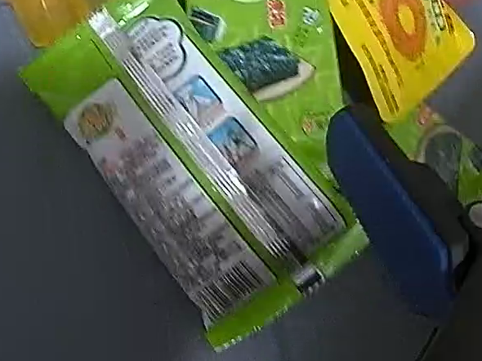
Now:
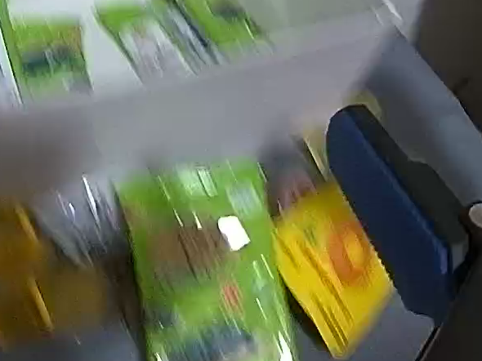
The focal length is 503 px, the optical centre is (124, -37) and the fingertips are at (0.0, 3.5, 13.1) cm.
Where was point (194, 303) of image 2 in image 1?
[238, 12]
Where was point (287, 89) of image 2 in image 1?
out of view
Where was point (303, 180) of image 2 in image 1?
out of view
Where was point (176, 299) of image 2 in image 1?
[219, 4]
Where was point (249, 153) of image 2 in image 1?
out of view
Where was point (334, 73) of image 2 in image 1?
out of view
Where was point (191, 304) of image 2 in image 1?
[235, 12]
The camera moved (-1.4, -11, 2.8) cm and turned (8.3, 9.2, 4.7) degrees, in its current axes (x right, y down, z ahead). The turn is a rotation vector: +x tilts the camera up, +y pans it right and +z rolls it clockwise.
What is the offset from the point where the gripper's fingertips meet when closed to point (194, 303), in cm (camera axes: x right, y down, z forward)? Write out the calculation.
Same point in image 1: (238, 12)
Lens distortion: too large to triangulate
Estimated depth: about 20.0 cm
Right of the camera: about 3.4 cm
Down from the camera: about 16.3 cm
From the fingertips = (right, down, depth) - fingertips = (3.4, 16.3, 20.0) - (0.0, 3.5, 13.1) = (3.4, 12.8, 6.9) cm
Between the fingers? no
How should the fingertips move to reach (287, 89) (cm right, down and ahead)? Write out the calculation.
Same point in image 1: out of view, so can't triangulate
Estimated depth: about 28.0 cm
Right of the camera: about 9.7 cm
Down from the camera: about 7.4 cm
From the fingertips = (right, down, depth) - fingertips = (9.7, 7.4, 28.0) - (0.0, 3.5, 13.1) = (9.7, 3.9, 14.9) cm
Between the fingers? no
